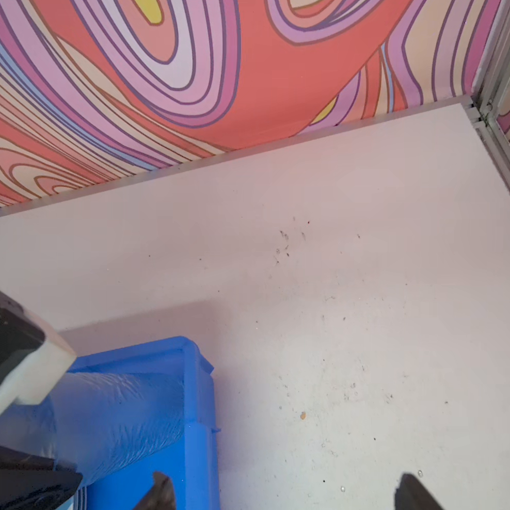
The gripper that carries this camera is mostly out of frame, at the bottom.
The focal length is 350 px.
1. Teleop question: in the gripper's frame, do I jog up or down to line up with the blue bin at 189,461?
down
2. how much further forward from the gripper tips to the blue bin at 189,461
about 13.6 cm
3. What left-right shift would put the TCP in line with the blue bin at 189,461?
7.6 cm to the left
